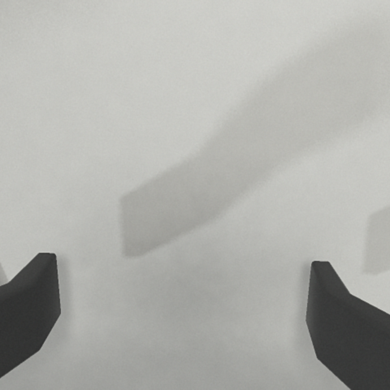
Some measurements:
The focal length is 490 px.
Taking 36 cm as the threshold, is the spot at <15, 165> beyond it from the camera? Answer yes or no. no
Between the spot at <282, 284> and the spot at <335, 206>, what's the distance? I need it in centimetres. 3.6 cm
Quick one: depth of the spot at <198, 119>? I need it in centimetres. 16.1 cm
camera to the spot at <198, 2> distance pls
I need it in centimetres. 14.9 cm
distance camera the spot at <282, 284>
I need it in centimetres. 17.9 cm
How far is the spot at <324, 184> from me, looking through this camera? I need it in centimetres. 16.5 cm
